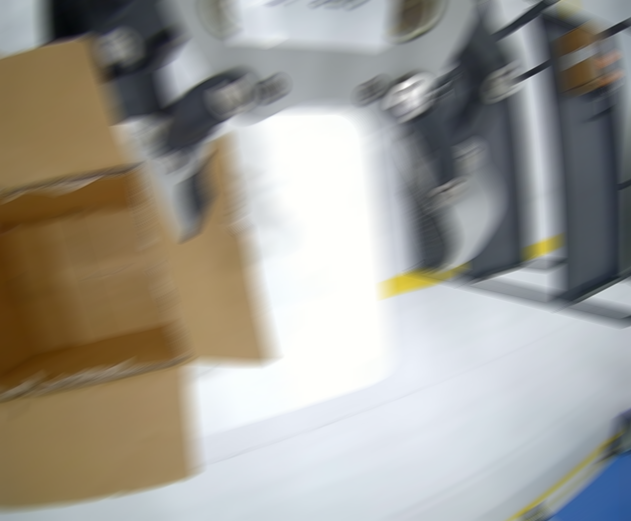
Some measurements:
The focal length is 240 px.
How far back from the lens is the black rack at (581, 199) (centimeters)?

Around 60.0 cm

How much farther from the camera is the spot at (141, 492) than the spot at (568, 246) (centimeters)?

Around 44.7 cm

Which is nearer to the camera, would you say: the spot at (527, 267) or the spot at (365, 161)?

The spot at (365, 161)

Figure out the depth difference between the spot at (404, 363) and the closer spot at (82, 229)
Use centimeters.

Around 93.1 cm

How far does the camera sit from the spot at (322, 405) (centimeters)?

Around 120.9 cm

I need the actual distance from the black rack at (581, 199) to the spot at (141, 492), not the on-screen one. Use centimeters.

Around 212.4 cm

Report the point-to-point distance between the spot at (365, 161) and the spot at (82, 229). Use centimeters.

Around 51.6 cm

